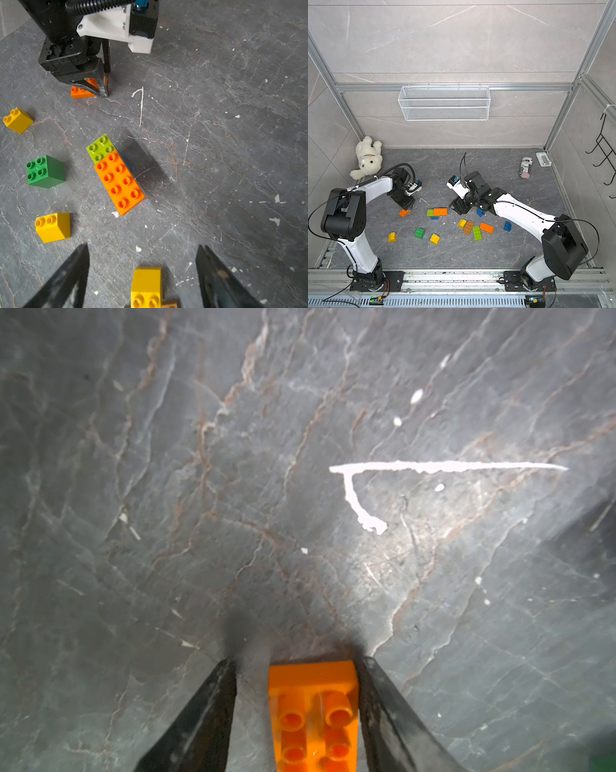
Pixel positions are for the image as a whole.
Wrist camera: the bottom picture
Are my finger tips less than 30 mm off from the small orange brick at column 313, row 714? yes
